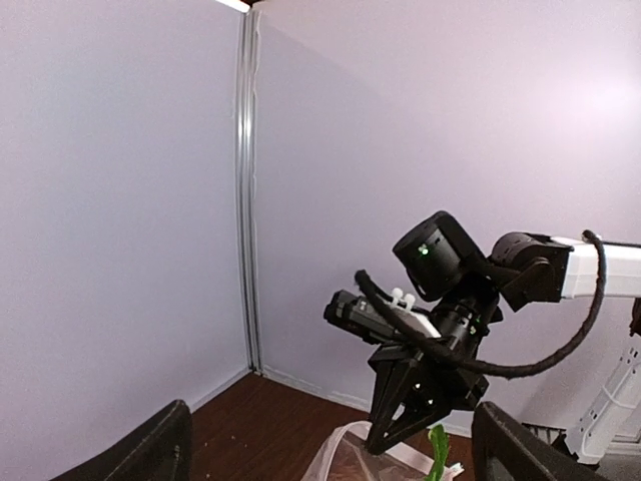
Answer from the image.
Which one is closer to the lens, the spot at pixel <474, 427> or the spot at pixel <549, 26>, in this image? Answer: The spot at pixel <474, 427>.
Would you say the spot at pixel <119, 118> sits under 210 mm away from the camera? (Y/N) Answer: N.
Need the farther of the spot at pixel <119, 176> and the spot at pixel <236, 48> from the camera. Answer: The spot at pixel <236, 48>.
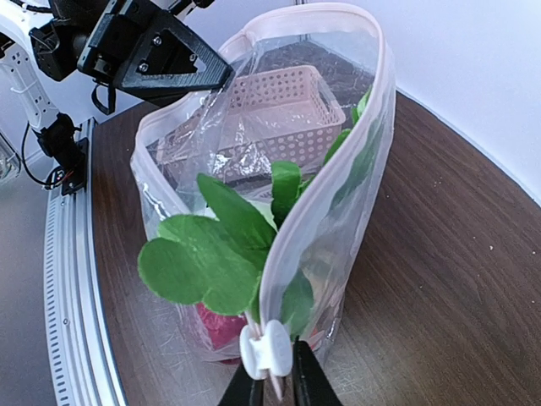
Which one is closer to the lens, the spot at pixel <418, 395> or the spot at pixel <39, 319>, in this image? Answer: The spot at pixel <418, 395>.
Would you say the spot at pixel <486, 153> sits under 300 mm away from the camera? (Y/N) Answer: N.
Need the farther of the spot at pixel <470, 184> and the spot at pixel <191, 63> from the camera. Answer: The spot at pixel <470, 184>.
